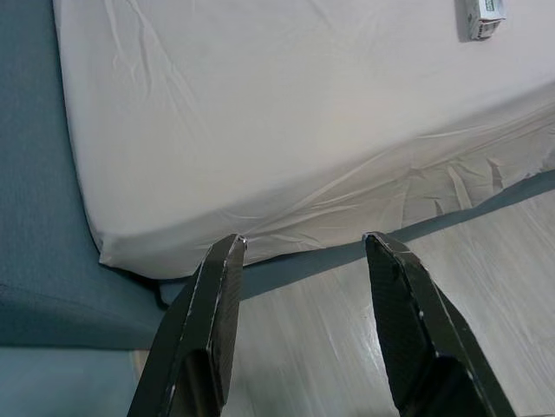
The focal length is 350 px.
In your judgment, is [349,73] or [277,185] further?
[349,73]

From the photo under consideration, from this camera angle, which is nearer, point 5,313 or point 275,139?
point 5,313

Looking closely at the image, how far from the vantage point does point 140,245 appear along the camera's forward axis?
415mm

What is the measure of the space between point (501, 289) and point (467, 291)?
69mm

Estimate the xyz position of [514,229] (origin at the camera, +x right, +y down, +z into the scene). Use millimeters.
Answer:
(523, 48, 778)

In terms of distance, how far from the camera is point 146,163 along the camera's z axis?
1.525 feet

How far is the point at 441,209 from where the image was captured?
1.874 ft

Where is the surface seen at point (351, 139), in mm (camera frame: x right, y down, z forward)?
(91, -88, 448)

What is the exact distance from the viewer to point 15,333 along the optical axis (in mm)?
369

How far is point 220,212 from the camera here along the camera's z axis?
16.30 inches

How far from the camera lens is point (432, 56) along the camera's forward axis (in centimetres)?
48.3

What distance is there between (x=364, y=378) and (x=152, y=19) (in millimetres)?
753

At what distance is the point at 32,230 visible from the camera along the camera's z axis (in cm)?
35.7

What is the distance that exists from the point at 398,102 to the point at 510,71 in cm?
15.4

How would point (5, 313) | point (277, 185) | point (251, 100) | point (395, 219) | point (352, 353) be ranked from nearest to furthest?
1. point (5, 313)
2. point (277, 185)
3. point (251, 100)
4. point (395, 219)
5. point (352, 353)

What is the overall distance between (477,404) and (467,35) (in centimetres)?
55.7

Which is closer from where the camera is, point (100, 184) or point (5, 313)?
point (5, 313)

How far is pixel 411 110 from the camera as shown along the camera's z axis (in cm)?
45.7

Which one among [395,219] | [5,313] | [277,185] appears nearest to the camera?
[5,313]

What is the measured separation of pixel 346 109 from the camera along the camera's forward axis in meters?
0.466

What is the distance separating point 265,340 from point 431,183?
0.441 meters

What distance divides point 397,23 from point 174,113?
349mm

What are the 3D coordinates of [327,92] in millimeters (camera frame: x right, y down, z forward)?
(64, -158, 479)
